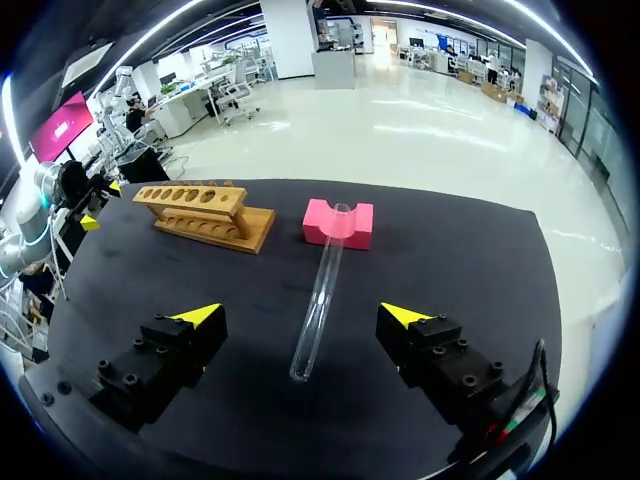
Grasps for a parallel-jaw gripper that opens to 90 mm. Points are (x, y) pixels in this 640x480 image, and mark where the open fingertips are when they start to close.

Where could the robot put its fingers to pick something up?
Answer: [[300, 239], [374, 247]]

